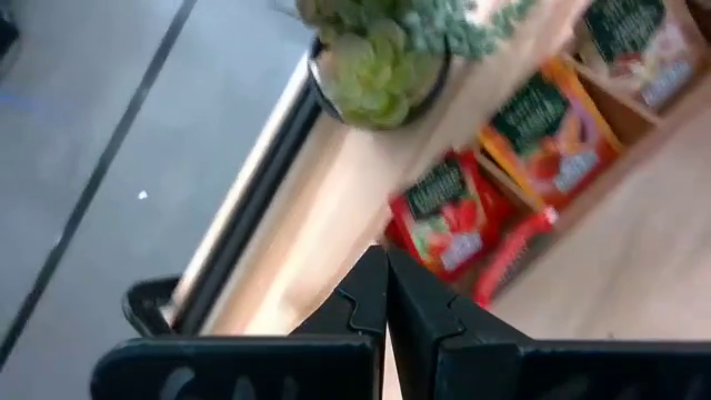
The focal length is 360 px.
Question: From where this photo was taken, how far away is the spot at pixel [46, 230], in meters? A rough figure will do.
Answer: 1.68 m

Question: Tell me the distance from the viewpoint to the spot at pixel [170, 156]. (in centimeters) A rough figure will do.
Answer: 148 cm

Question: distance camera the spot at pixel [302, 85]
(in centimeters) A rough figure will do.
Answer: 31 cm

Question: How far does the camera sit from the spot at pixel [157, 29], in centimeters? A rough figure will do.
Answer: 158 cm

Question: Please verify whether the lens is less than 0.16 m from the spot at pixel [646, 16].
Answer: no

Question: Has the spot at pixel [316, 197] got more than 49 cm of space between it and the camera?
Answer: no

